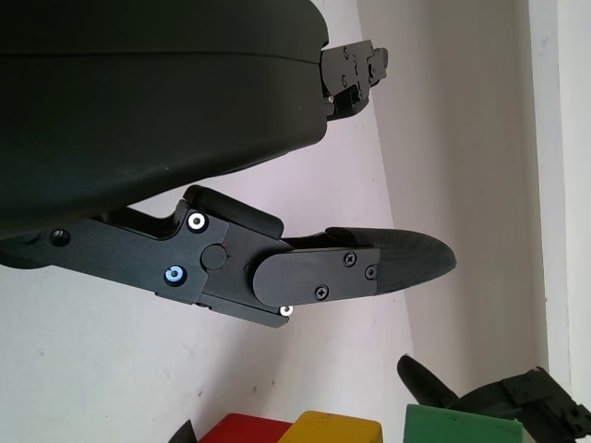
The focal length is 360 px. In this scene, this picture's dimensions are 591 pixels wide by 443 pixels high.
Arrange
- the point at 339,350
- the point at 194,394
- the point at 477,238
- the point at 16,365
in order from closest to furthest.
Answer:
the point at 16,365, the point at 194,394, the point at 339,350, the point at 477,238

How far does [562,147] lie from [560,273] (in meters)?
0.167

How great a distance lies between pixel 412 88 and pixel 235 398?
0.424 meters

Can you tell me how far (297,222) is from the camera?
325 mm

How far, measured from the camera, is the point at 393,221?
22.17 inches

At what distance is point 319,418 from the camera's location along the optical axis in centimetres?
19.7

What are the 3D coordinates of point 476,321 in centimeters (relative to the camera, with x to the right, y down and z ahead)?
(28.5, 16.3, 56.6)

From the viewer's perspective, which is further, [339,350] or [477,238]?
[477,238]

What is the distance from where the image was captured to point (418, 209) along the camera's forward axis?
537mm

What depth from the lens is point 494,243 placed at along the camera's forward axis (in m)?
0.503

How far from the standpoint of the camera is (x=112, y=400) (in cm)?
16.0

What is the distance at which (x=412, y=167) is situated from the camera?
517 mm

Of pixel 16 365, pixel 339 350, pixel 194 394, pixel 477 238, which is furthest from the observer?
pixel 477 238

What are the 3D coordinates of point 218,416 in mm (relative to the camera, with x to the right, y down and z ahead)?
(-47, 122, 221)

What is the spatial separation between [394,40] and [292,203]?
0.293 m

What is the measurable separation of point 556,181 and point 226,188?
410 mm

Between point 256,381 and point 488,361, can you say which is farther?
point 488,361

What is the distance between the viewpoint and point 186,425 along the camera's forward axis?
198 mm

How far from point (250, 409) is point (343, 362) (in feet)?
0.577

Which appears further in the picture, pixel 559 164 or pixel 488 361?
pixel 488 361

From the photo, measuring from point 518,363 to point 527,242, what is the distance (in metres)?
0.213

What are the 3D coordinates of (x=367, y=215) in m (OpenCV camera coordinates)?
(0.096, -0.004, 0.476)

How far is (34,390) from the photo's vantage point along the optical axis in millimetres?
133
